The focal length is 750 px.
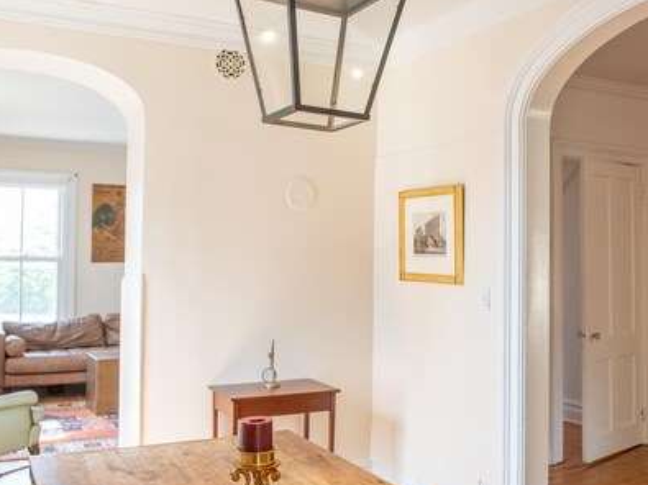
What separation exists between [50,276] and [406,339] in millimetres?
5530

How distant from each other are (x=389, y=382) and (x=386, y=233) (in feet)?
3.02

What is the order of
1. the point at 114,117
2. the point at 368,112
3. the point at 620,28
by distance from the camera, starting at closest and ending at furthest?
1. the point at 368,112
2. the point at 620,28
3. the point at 114,117

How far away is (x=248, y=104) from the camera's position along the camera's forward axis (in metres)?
4.42

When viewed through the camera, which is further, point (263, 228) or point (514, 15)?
point (263, 228)

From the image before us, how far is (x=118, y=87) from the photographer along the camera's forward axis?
4.24 m

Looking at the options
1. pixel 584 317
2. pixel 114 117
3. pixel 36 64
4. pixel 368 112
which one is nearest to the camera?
pixel 368 112

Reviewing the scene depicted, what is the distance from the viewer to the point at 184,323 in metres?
4.27

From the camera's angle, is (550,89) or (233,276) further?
(233,276)

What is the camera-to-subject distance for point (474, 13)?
3.79m

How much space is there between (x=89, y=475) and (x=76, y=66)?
265cm

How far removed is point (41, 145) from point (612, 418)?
6572mm

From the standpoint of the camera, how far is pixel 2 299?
8.46 metres

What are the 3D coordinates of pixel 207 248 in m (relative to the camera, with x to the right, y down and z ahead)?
(-0.66, 0.03, 4.33)

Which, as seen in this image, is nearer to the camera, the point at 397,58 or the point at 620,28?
the point at 620,28

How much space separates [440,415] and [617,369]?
201 centimetres

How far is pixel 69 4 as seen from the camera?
391cm

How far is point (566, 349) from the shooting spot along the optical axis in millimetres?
6658

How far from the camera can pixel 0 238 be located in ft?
27.7

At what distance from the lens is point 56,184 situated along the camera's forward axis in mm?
8634

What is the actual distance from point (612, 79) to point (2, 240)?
654 cm

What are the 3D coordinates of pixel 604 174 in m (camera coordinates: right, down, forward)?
(2.06, -0.50, 5.34)

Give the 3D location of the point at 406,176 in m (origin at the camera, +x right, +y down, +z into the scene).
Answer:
(0.49, -0.40, 4.43)
